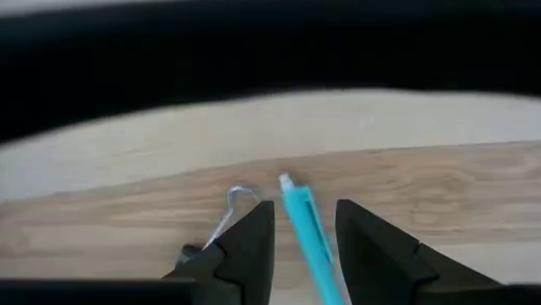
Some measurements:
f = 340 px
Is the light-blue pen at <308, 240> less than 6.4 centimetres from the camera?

no

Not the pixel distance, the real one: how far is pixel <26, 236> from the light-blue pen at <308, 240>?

Just about 14.6 centimetres.

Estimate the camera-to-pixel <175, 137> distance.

I'd estimate 16.1 centimetres.

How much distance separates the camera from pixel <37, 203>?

I'd estimate 17.2 centimetres.

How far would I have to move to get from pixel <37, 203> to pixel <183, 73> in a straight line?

They're about 10.2 centimetres apart.

